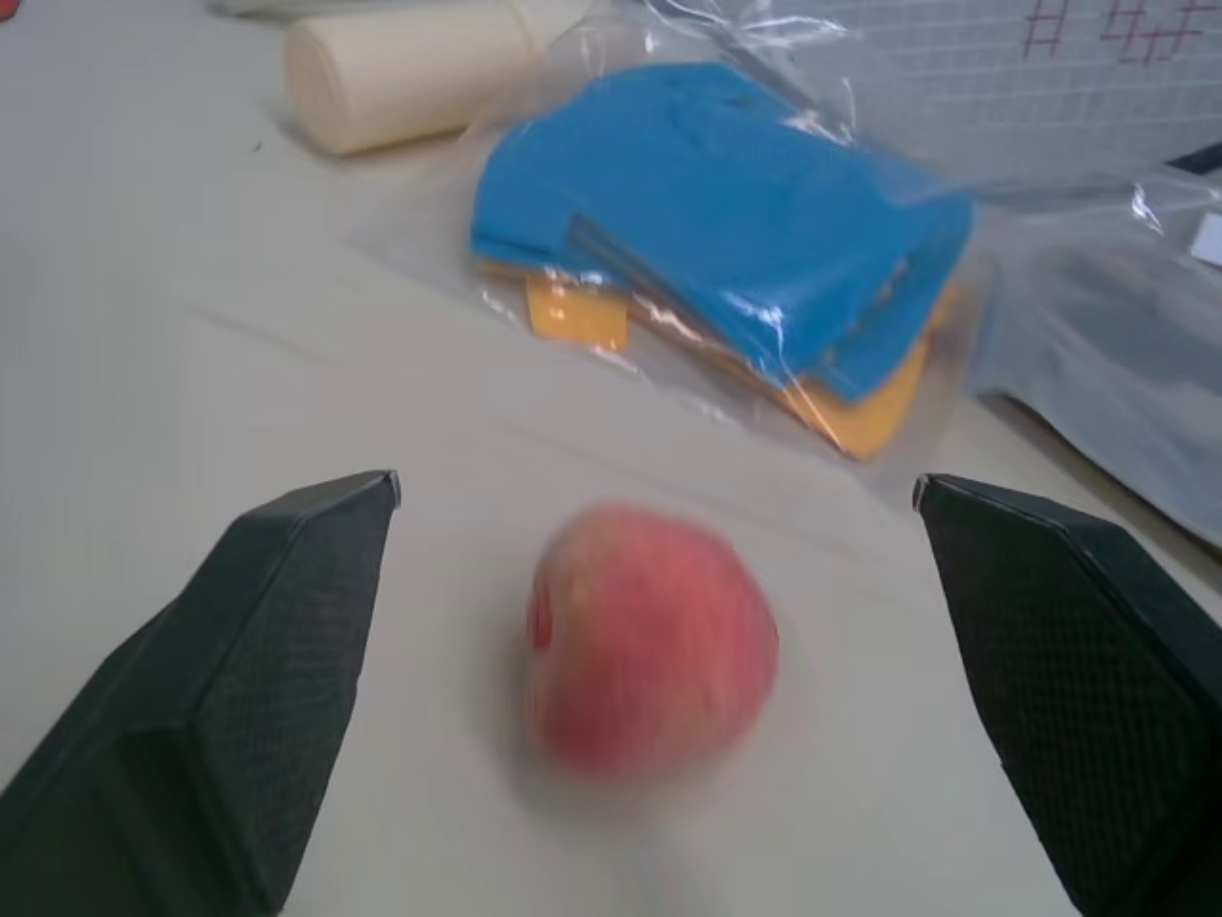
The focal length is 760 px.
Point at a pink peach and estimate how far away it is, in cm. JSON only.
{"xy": [655, 635], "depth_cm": 13.8}
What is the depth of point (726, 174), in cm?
28.8
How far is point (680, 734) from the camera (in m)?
0.139
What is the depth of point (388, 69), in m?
0.301
